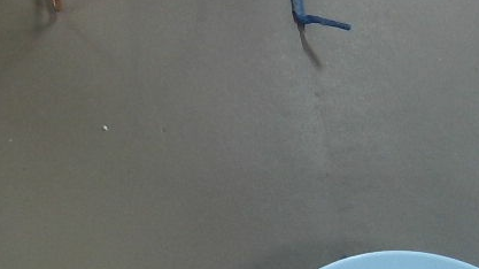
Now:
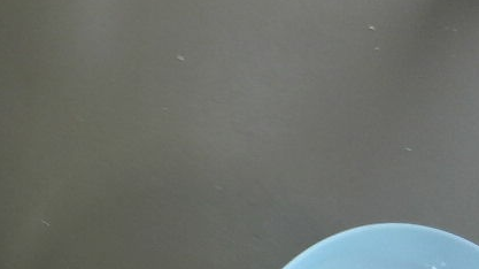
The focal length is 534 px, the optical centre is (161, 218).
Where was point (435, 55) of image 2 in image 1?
out of view
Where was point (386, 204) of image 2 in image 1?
out of view
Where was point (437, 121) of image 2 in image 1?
out of view
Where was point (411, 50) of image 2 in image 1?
out of view
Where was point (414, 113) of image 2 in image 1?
out of view
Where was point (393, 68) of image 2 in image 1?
out of view
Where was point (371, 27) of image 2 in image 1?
out of view
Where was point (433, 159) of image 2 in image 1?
out of view
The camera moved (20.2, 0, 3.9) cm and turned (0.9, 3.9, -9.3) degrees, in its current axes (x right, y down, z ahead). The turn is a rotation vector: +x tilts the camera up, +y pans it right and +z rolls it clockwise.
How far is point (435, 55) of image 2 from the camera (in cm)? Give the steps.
Same point in image 1: out of view, so can't triangulate
Depth by eye ≈ 36.7 cm
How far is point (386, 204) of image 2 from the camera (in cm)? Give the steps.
Same point in image 1: out of view, so can't triangulate
Depth by eye ≈ 30.9 cm
